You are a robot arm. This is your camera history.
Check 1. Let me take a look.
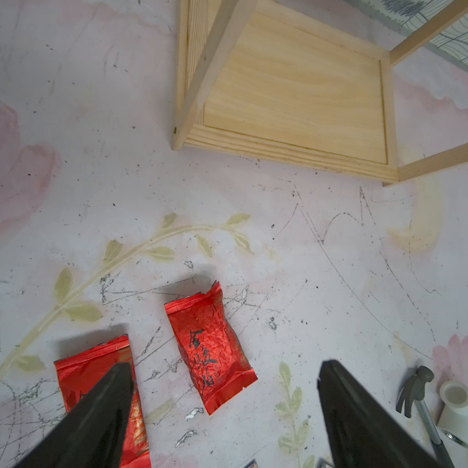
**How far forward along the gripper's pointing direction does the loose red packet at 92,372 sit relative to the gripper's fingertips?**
Measured along the approach axis, the fingertips are short of the loose red packet at 92,372 by 7.5 centimetres.

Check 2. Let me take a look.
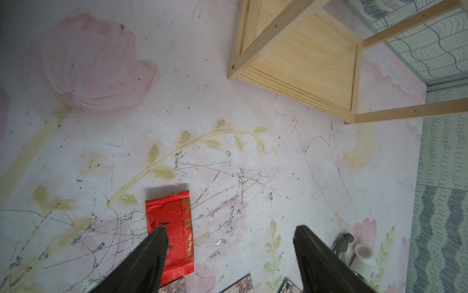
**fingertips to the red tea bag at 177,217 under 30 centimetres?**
yep

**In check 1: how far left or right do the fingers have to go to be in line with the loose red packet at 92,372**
The left/right displacement of the loose red packet at 92,372 relative to the tool tip is 10.6 centimetres left.

